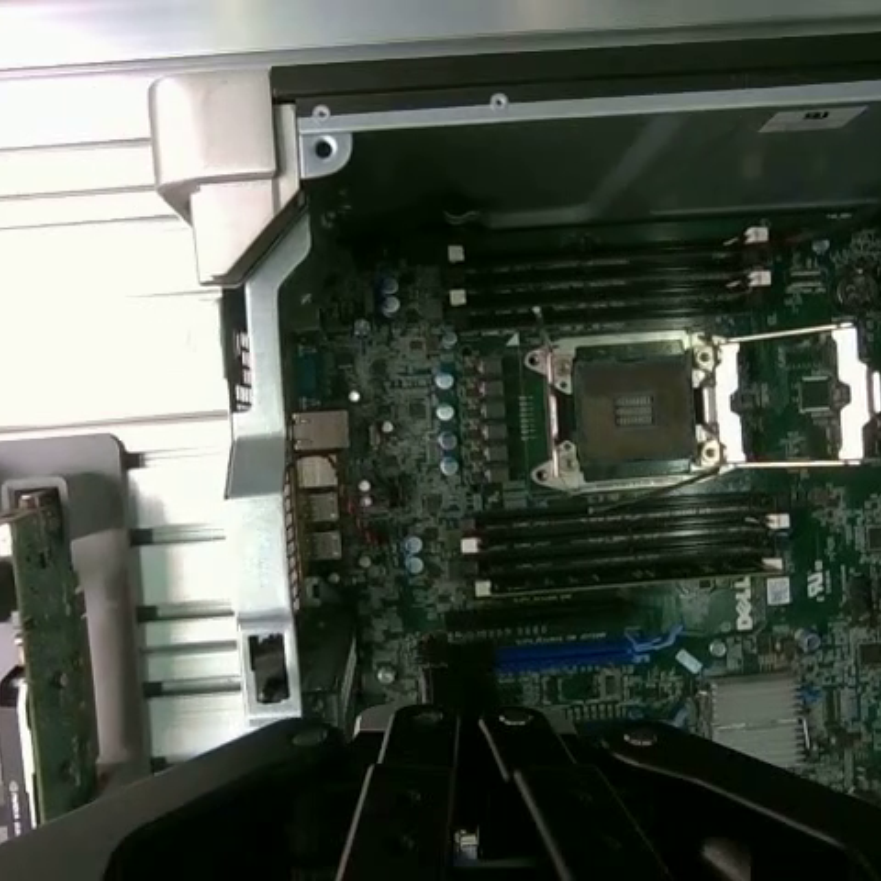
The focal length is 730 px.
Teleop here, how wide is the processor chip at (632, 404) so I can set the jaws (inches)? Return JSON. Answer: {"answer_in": 2.2}
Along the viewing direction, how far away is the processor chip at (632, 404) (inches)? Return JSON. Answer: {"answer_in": 13.8}
